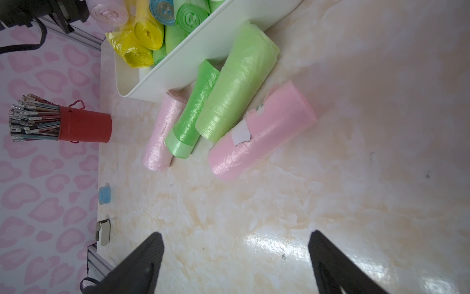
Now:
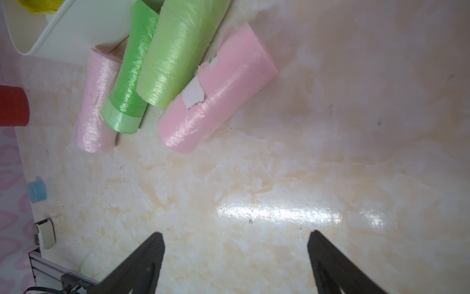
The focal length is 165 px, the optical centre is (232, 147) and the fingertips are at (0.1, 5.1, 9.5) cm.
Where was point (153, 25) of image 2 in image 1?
[213, 78]
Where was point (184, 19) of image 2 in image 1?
[238, 77]
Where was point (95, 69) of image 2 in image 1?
[166, 107]
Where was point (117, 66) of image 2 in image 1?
[182, 105]
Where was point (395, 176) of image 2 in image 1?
[452, 237]
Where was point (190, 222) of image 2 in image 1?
[224, 245]
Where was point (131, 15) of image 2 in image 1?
[198, 69]
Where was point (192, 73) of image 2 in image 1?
[241, 116]
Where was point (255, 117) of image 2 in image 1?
[294, 156]
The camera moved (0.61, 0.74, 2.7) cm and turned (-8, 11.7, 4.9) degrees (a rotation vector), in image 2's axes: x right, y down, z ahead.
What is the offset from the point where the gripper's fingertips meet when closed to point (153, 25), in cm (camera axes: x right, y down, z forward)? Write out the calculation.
In image 1: (213, 78)
Lens distortion: small
Corrected for the turn = (213, 78) rotated by (8, -11.7, -4.9) degrees = (167, 48)
Shift in y = 48 - 25 = 23 px
Pixels from centre = 48 - 147 = -99 px
Depth = (focal length × move down - pixels from centre × move ahead) / shift = (165 × 0.74 - (-99) × 2.7) / 23 = (122.1 - (-267.3)) / 23 = 389.4 / 23 = 16.9 cm
Right of the camera ≈ -8.2 cm
Down from the camera ≈ -11.7 cm
From the fingertips = (right, down, depth) - fingertips = (-8.2, -11.7, 16.9) - (0.1, 5.1, 9.5) = (-8.3, -16.8, 7.4) cm
Would the fingertips close on that exact spot? no
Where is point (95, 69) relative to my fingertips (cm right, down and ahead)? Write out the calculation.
In image 1: (166, 107)
Lens distortion: small, but non-square pixels can throw off triangulation
Depth by eye ≈ 21.5 cm
Right of the camera ≈ -17.9 cm
Down from the camera ≈ -9.5 cm
From the fingertips = (right, down, depth) - fingertips = (-17.9, -9.5, 21.5) - (0.1, 5.1, 9.5) = (-18.0, -14.6, 12.0) cm
Would the fingertips close on that exact spot? no
